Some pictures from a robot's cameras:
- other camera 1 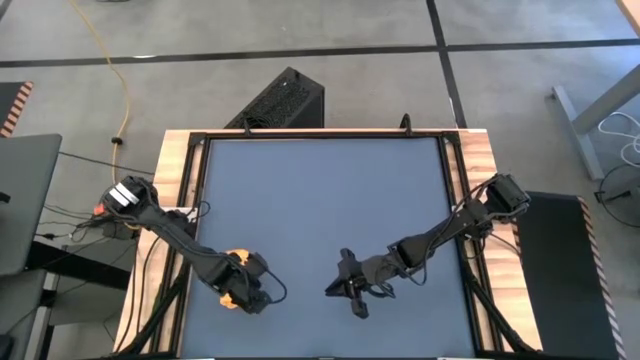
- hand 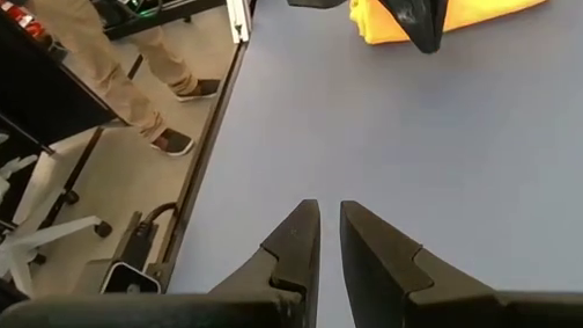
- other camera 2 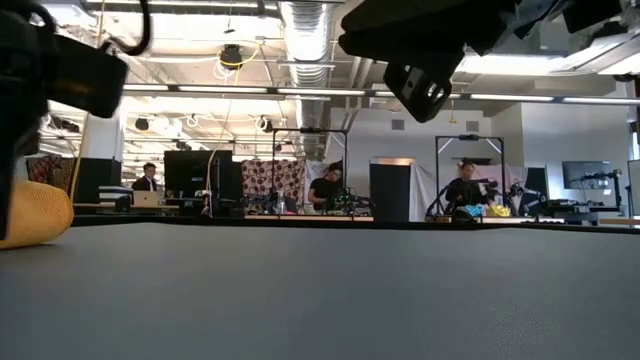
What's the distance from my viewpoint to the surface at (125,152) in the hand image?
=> The camera sees the surface at (125,152) in the hand image at a depth of 1936 mm.
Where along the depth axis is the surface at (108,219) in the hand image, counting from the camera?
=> Relative to the camera, the surface at (108,219) in the hand image sits at a depth of 1657 mm.
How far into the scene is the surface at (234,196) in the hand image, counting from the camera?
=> The depth at the surface at (234,196) in the hand image is 301 mm.
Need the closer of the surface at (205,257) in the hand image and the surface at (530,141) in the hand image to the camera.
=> Checking the surface at (205,257) in the hand image against the surface at (530,141) in the hand image, the one with less depth is the surface at (530,141) in the hand image.
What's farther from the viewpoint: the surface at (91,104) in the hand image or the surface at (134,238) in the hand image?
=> Of the surface at (91,104) in the hand image and the surface at (134,238) in the hand image, the more distant from the viewpoint is the surface at (91,104) in the hand image.
